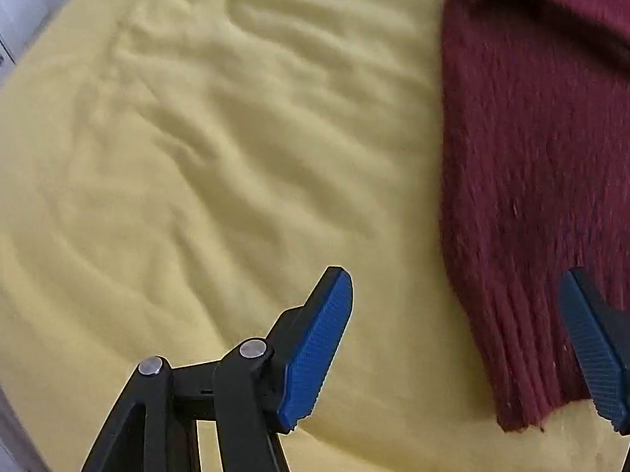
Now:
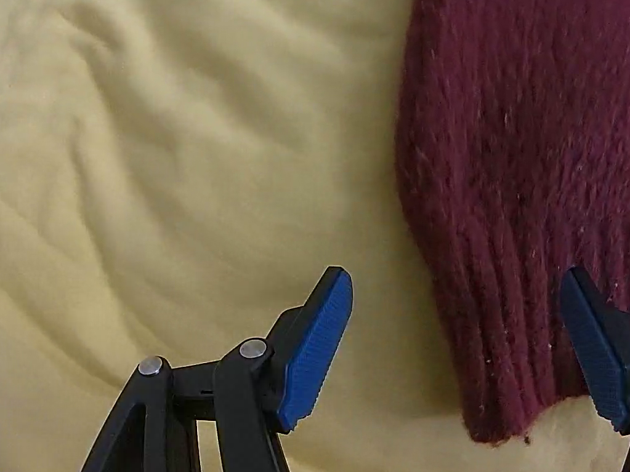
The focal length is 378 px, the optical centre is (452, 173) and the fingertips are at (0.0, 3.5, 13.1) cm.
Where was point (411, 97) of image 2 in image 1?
[449, 202]
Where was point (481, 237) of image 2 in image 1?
[502, 292]
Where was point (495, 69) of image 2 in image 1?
[506, 174]
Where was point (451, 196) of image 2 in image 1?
[481, 265]
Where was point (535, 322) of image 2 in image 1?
[542, 347]
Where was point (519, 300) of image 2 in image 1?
[530, 332]
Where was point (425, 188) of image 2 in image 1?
[463, 262]
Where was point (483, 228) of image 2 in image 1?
[502, 286]
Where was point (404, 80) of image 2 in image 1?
[442, 189]
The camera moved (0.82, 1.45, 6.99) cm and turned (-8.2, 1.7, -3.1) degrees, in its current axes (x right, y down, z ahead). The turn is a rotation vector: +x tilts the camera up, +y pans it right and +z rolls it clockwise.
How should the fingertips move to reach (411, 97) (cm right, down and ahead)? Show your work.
Same point in image 1: (449, 202)
Lens distortion: small
Without the rotation = (449, 202) rotated by (8.2, -1.7, 3.1) degrees = (438, 147)
Shift in y = 147 − 97 = 50 px
Pixels from centre = 147 − 173 = -26 px
Depth = (focal length × move down − pixels from centre × move ahead) ÷ shift = (378 × 1.45 − (-26) × 6.99) ÷ 50 = (548.1 − (-181.74)) ÷ 50 = 729.84 ÷ 50 = 14.6 cm
Right of the camera = (x − centre x) × depth ÷ focal length = (411 − 452) × 14.6 ÷ 378 = -1.6 cm
Down from the camera = (y − centre y) × depth ÷ focal length = (97 − 173) × 14.6 ÷ 378 = -2.9 cm
Offset = (right, down, depth) − fingertips = (-1.6, -2.9, 14.6) − (0.0, 3.5, 13.1) = (-1.6, -6.4, 1.5) cm
If I closed now, would that point be between the fingertips? no
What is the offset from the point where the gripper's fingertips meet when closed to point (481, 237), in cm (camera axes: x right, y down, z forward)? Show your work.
Same point in image 1: (502, 292)
Lens distortion: small
Without the rotation = (502, 292) rotated by (8.2, -1.7, 3.1) degrees = (484, 237)
Shift in x = 484 − 481 = 3 px, too small to triangulate
Estimated depth ≈ 14.2 cm
Right of the camera = (x − centre x) × depth ÷ focal length = (481 − 452) × 14.2 ÷ 378 = 1.1 cm
Down from the camera = (y − centre y) × depth ÷ focal length = (237 − 173) × 14.2 ÷ 378 = 2.4 cm
Offset = (right, down, depth) − fingertips = (1.1, 2.4, 14.2) − (0.0, 3.5, 13.1) = (1.1, -1.1, 1.1) cm
If I closed now, would that point be between the fingertips? maybe
